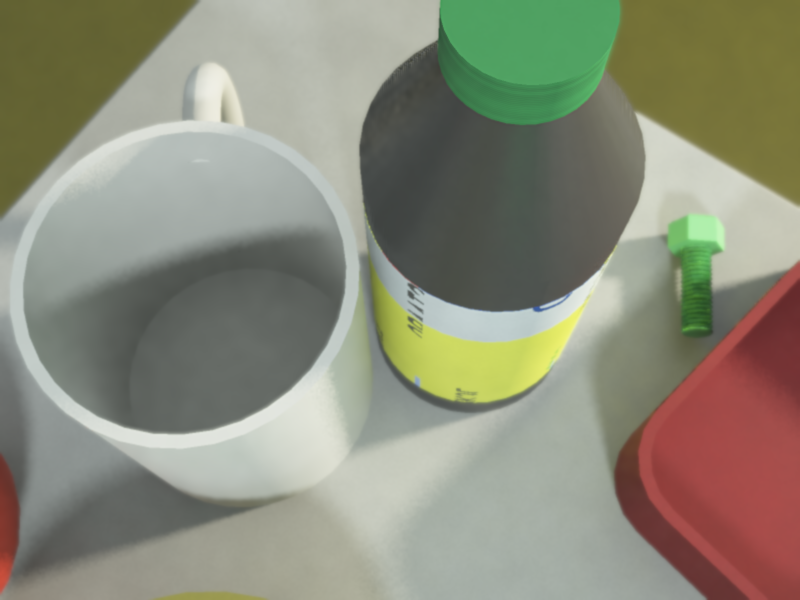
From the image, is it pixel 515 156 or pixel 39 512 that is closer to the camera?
pixel 515 156

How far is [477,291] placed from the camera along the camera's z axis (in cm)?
20.9

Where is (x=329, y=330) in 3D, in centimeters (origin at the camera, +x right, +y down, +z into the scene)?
(-2.3, 1.0, 32.1)

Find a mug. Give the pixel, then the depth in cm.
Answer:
(200,304), 32.4 cm

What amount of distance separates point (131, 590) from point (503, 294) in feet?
0.531

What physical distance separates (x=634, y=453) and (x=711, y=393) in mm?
48

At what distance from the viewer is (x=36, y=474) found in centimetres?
31.0

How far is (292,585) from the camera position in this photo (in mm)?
299

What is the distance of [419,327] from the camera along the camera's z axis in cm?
24.8

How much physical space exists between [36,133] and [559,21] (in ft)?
4.148

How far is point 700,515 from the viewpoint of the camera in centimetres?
30.2

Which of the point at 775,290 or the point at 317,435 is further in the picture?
the point at 775,290

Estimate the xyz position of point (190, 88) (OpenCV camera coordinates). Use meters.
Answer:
(-0.054, -0.055, 0.260)

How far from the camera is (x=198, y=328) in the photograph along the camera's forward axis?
32.1 centimetres

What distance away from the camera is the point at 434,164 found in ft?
0.627

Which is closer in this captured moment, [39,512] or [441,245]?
[441,245]

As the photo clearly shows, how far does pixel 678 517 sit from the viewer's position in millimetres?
270

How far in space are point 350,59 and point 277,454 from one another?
167 mm
